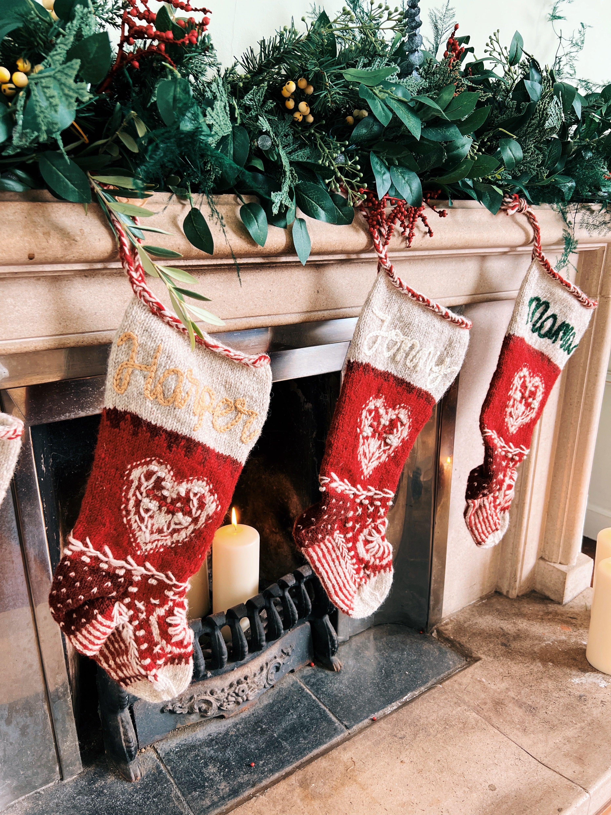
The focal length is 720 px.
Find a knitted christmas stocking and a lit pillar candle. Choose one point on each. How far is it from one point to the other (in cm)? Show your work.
Knitted christmas stocking: pixel (156, 498), depth ≈ 82.3 cm
Lit pillar candle: pixel (234, 565), depth ≈ 116.9 cm
Gap in the image plane ≈ 16.2 cm
Depth gap = 116.9 - 82.3 = 34.6 cm
Straight-line distance = √(gap in the image plane² + depth gap²) = √(16.2² + 34.6²) = 38.2 cm
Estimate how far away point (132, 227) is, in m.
0.765
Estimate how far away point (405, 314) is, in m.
0.974
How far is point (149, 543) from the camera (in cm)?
83.4
